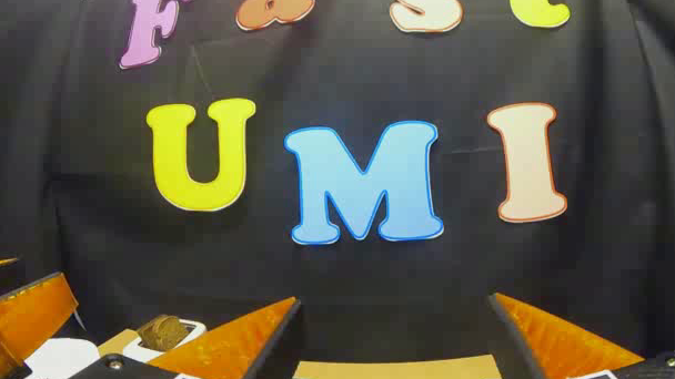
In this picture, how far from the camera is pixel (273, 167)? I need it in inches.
About 32.6 inches.
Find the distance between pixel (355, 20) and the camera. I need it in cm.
About 79.8 centimetres.
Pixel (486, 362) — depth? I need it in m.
About 0.670 metres.
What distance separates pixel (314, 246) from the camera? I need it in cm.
About 82.2 centimetres.
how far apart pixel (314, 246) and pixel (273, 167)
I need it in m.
About 0.228 metres.
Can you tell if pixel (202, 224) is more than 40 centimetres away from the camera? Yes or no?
Yes.
